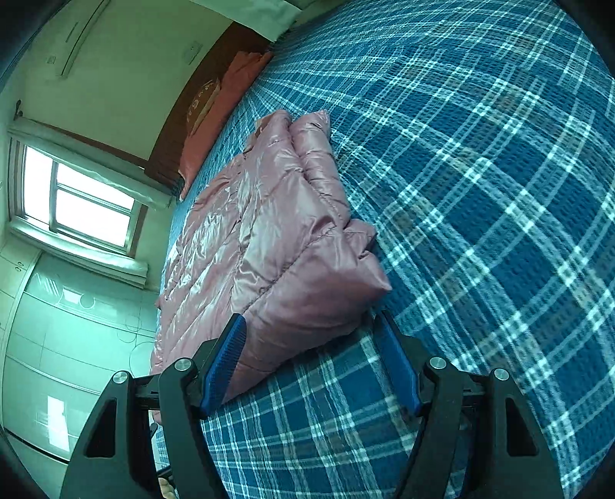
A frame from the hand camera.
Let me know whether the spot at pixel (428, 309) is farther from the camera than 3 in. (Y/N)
Y
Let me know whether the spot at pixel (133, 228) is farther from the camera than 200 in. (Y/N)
N
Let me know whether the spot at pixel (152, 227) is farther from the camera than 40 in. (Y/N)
Y
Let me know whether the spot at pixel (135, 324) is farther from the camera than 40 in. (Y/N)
Y
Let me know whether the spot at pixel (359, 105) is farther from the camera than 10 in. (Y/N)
N
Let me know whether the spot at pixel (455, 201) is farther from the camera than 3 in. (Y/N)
Y
